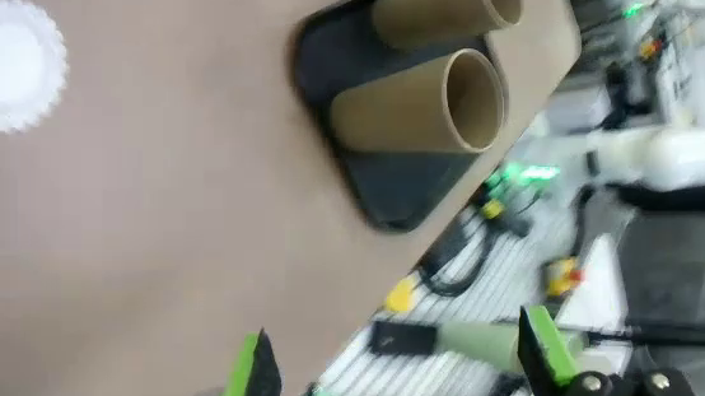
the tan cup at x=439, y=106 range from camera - 34.4 cm
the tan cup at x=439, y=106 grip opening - 7.1 cm
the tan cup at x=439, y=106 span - 16.1 cm
